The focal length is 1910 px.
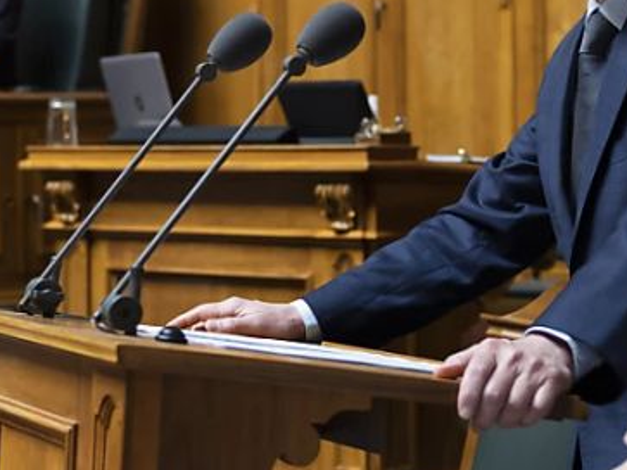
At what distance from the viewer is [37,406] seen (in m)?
1.96

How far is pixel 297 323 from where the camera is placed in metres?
2.23

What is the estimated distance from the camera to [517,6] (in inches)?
255

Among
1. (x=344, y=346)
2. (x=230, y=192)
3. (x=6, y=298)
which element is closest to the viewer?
(x=344, y=346)

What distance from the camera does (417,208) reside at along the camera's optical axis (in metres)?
4.71

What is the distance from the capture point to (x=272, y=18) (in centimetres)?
714

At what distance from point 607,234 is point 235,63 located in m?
0.46

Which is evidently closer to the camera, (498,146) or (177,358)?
(177,358)

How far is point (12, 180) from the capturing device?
6.23m

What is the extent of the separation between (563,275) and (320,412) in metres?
3.95

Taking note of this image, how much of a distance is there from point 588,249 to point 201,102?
5.33 m

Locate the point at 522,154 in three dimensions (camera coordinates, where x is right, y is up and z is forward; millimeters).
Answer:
(257, 99, 2356)

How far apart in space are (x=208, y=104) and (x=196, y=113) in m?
0.06

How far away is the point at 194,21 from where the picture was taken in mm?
7427

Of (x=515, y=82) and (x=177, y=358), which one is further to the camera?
(x=515, y=82)

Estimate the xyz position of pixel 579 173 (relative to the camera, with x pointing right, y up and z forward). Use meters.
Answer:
(0.31, 0.07, 2.22)

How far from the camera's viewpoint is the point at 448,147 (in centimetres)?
667

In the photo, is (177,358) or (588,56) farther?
(588,56)

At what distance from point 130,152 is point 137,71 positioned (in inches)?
22.9

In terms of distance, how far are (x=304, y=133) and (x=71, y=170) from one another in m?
0.81

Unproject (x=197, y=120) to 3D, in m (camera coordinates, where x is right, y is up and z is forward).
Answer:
(-0.44, 0.44, 7.35)

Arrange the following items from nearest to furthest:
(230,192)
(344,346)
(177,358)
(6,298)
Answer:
(177,358)
(344,346)
(230,192)
(6,298)

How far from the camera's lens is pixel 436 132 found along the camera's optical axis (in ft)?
22.0
